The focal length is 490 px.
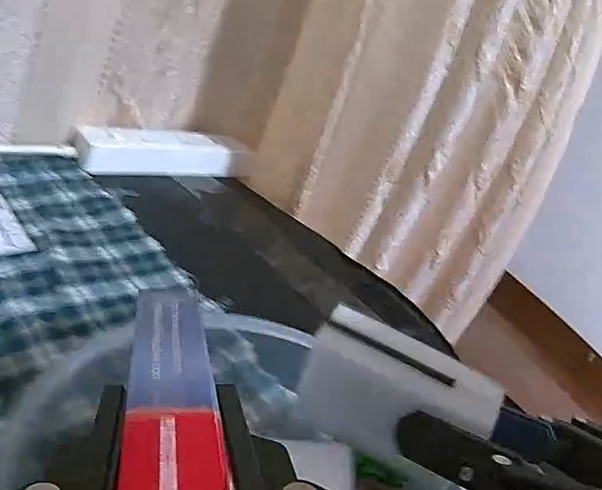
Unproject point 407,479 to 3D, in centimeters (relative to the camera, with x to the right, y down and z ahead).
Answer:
(5.5, 10.5, 20.8)

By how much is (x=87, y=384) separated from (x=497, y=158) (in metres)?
0.93

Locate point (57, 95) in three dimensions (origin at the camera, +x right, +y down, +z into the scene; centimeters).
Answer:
(-19.9, -13.1, 36.7)

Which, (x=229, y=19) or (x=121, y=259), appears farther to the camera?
(x=229, y=19)

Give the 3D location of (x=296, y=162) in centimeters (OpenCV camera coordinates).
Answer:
(-0.3, -8.0, 48.0)

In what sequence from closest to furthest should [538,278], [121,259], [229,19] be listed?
1. [121,259]
2. [229,19]
3. [538,278]

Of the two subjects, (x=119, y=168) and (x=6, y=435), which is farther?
(x=119, y=168)

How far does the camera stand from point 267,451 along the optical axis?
9.2 centimetres

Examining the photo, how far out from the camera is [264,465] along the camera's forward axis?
0.284 ft

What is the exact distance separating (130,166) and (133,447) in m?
0.38

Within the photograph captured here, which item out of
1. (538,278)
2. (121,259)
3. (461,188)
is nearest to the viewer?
(121,259)

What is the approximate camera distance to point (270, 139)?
1.626 ft

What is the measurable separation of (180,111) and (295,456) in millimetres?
393

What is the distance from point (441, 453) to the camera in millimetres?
166

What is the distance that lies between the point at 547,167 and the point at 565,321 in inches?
55.21

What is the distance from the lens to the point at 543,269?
2334 millimetres

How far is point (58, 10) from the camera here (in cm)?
31.6

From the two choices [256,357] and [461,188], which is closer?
[256,357]

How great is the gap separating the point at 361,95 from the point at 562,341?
2.26m

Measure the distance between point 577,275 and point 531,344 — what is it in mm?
421

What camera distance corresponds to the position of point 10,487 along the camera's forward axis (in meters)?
0.13

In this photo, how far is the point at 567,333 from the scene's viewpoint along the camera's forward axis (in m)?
2.26

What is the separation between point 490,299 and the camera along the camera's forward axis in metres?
2.47
